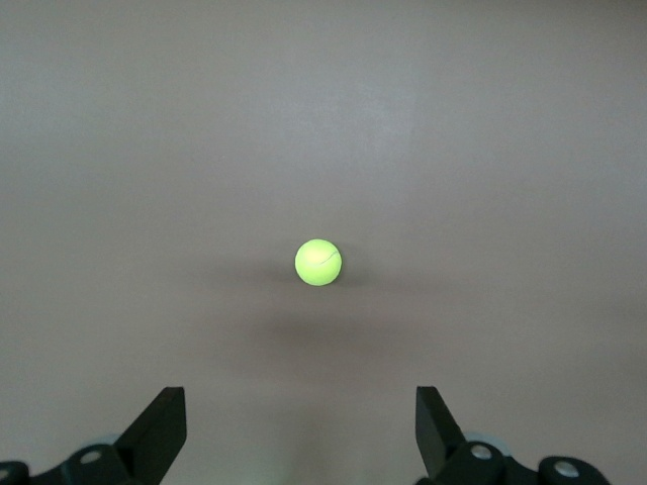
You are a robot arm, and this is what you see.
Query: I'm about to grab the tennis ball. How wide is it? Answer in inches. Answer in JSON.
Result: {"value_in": 2.5}
